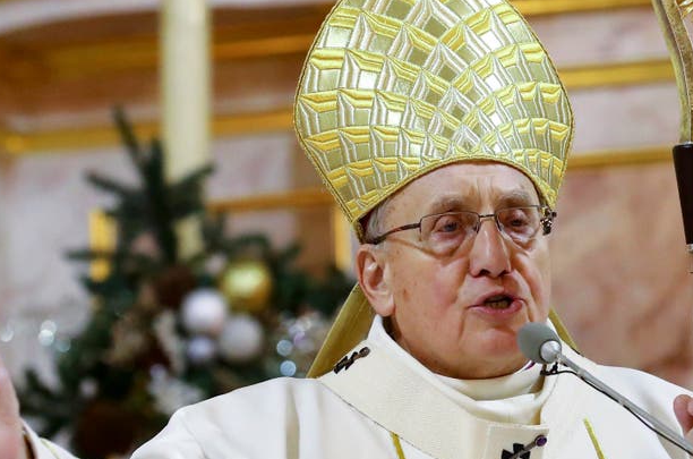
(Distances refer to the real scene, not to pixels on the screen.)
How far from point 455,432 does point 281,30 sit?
7411 millimetres

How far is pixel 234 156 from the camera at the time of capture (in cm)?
1463

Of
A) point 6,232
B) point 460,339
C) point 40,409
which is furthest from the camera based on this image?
point 6,232

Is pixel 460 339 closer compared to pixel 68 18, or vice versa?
pixel 460 339

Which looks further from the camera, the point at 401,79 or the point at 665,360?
the point at 665,360

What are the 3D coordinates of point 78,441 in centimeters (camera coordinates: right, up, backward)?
(-72, -57, -1204)

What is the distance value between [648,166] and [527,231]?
5.97 meters

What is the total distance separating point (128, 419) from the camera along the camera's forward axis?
12021 mm

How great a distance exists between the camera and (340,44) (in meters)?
7.67

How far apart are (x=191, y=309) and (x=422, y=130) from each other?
4.88 metres

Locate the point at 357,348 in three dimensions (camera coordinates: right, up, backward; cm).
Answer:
(2, -20, -753)

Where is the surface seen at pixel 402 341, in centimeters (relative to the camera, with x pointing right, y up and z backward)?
(9, -19, -743)

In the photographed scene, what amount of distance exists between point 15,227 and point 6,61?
0.55m

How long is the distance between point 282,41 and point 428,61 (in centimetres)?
700

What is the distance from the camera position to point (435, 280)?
23.6ft

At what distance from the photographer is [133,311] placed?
12.4 metres

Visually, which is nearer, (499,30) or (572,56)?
(499,30)

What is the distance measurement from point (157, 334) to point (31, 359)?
1866mm

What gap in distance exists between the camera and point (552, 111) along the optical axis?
25.2 ft

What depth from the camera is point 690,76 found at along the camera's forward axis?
21.2ft

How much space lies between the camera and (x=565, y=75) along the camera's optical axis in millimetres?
13387

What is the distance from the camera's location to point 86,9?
46.7 ft

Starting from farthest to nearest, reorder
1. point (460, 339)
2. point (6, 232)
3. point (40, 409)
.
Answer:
point (6, 232)
point (40, 409)
point (460, 339)
